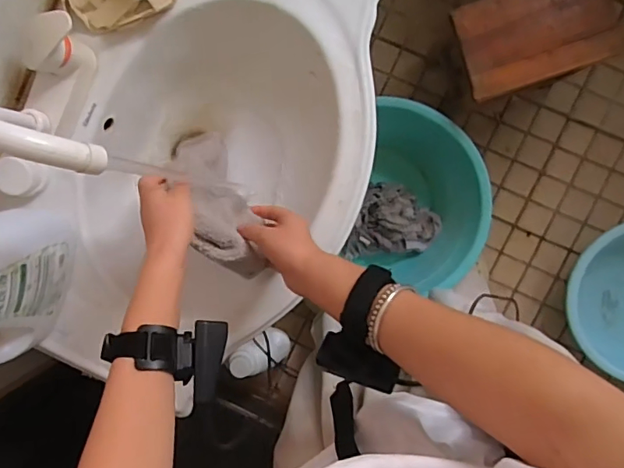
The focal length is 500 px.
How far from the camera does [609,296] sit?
4.391ft

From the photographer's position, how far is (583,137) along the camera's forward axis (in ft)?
4.413

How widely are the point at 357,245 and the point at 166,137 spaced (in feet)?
2.355

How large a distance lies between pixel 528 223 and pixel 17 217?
1.198m

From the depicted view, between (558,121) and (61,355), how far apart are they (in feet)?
4.139

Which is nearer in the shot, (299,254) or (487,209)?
(299,254)

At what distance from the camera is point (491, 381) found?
335 mm

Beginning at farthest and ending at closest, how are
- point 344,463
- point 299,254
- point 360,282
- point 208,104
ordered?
point 208,104, point 299,254, point 360,282, point 344,463

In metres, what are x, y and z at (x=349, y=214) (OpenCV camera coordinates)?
(0.041, -0.023, 0.589)

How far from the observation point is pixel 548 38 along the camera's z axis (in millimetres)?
1055

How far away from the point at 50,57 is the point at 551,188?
3.969 ft

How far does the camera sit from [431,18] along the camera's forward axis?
1355mm

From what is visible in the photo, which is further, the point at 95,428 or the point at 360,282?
the point at 360,282

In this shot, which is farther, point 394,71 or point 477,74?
point 394,71

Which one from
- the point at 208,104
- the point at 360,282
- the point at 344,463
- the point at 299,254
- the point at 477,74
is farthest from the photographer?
the point at 477,74

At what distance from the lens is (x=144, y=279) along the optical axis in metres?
0.414

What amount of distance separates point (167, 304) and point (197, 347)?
0.045 m

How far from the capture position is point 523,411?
31.8cm

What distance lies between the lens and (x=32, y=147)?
0.323 metres

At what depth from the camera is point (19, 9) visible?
0.510 m

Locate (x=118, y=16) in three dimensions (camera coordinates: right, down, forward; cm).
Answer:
(-23.2, -26.0, 57.7)

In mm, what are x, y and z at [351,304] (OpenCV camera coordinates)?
(31, 58, 419)

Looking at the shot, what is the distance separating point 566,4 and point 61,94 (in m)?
1.005
